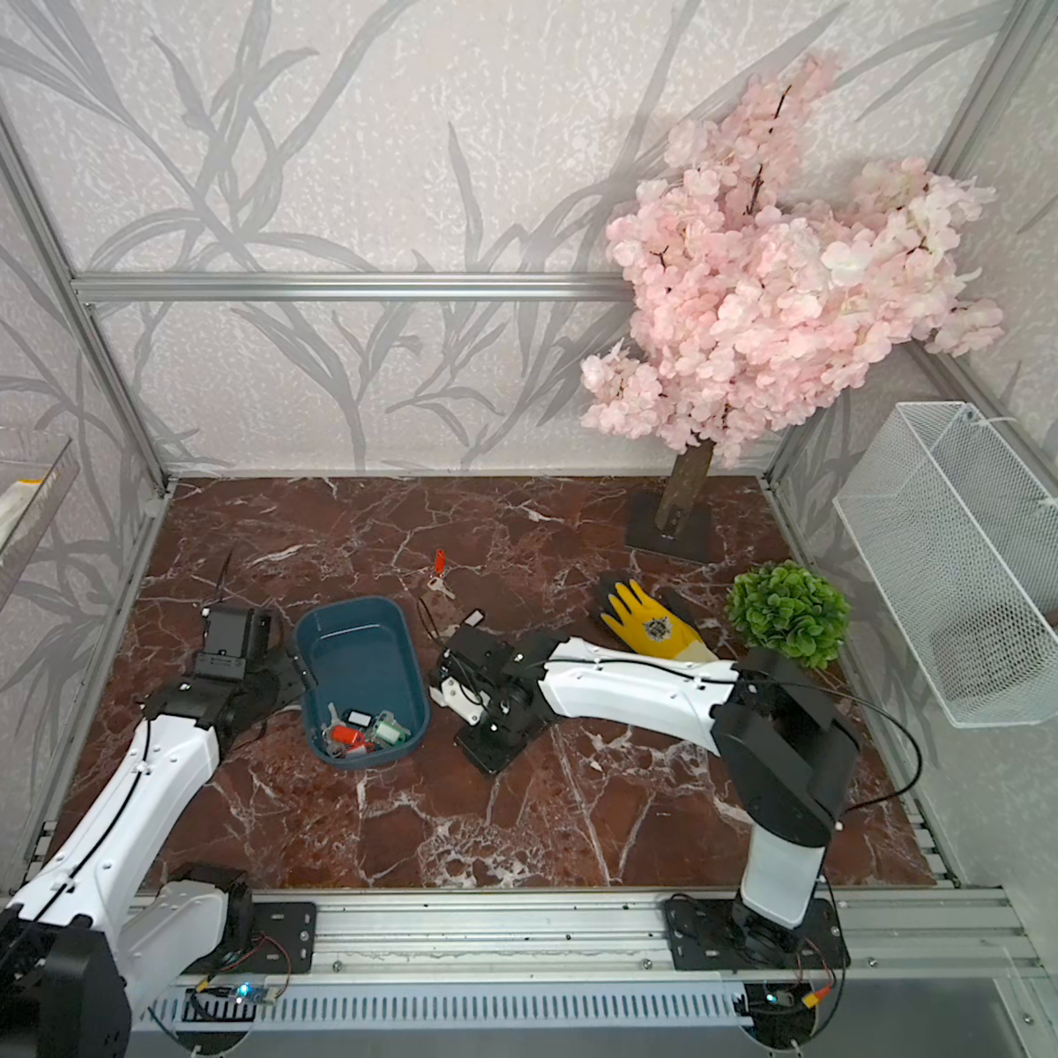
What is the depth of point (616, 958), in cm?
74.4
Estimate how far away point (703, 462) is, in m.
1.015
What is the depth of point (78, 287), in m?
0.949
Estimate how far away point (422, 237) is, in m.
0.933
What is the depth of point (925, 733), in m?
0.910
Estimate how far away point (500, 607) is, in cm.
104.6
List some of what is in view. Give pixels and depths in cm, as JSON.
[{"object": "white wire mesh basket", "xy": [1018, 625], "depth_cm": 61.7}, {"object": "green artificial plant ball", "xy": [790, 605], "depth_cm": 87.7}, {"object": "pink blossom artificial tree", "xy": [762, 279], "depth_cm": 62.9}]
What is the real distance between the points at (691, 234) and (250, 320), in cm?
66.0
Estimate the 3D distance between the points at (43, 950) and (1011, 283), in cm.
115.3
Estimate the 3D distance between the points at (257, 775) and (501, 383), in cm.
72.6
